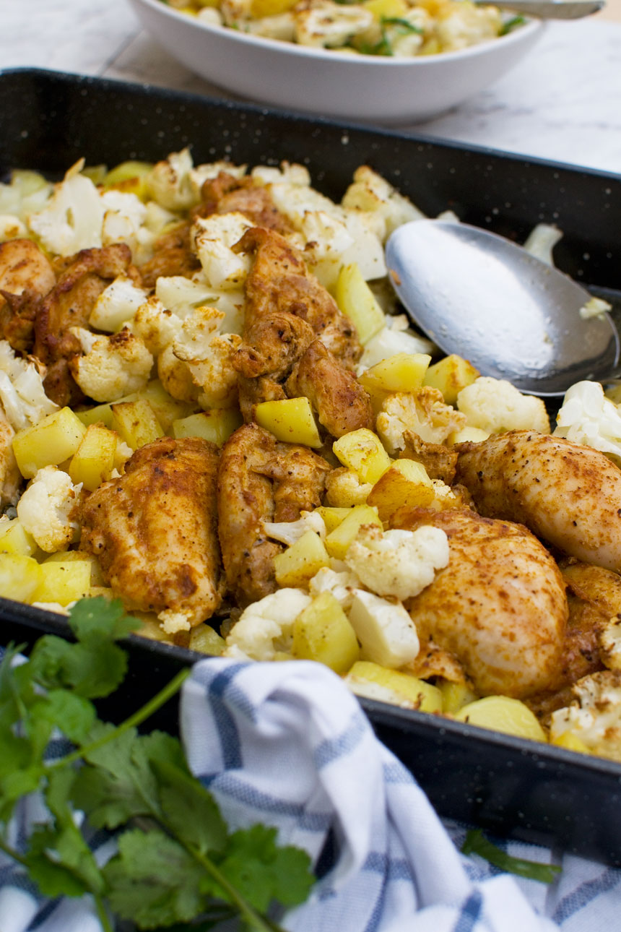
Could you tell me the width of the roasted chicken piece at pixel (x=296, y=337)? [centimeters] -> 5.5 centimetres
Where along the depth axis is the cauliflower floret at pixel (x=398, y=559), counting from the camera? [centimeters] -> 50.8 centimetres
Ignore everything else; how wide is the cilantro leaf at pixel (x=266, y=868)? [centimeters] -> 3.1 centimetres
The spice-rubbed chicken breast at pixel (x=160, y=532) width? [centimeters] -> 5.6 centimetres
